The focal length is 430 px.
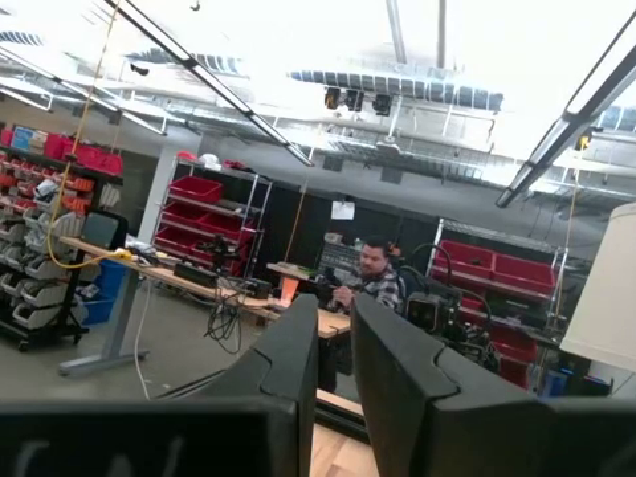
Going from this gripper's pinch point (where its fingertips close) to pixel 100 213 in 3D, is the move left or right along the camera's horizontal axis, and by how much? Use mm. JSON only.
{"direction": "left", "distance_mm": 1461}

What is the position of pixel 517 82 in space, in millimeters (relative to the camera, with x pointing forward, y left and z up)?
(3494, -1585, 1241)

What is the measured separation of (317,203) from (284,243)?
0.646m

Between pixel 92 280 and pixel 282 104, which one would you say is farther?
pixel 282 104

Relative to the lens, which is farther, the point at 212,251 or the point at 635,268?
the point at 212,251

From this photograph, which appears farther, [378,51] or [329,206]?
[329,206]

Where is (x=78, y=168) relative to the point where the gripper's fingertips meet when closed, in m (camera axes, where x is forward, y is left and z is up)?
(2.619, 1.575, 0.477)

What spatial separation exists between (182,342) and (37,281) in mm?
1349

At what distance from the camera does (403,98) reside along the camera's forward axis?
426.3 cm

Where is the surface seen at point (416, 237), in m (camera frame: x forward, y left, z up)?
(5.051, -1.138, 0.007)

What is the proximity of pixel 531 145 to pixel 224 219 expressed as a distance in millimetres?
3549

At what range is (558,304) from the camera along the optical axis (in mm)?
4066

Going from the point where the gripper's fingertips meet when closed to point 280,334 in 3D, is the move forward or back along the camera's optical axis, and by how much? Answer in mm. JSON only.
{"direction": "back", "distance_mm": 29}

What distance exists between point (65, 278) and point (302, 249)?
2.811 metres

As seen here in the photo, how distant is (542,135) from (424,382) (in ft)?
13.898

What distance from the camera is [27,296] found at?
9.412 ft

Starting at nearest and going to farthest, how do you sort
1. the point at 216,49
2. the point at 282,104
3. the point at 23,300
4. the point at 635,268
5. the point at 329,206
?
the point at 635,268
the point at 23,300
the point at 216,49
the point at 282,104
the point at 329,206

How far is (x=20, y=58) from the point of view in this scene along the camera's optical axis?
478.1 centimetres

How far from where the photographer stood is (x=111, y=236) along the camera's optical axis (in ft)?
8.899

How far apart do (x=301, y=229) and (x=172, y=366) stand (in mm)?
2548

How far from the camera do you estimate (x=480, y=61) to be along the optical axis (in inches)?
132.05

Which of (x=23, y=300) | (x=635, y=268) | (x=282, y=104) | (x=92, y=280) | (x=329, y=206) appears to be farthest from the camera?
(x=329, y=206)

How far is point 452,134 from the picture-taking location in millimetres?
4279

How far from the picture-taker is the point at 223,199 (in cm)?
553.7

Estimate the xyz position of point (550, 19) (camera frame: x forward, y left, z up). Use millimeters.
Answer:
(2791, -1473, 1393)

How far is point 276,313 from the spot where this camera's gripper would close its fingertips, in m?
2.207

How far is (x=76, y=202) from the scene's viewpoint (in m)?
2.814
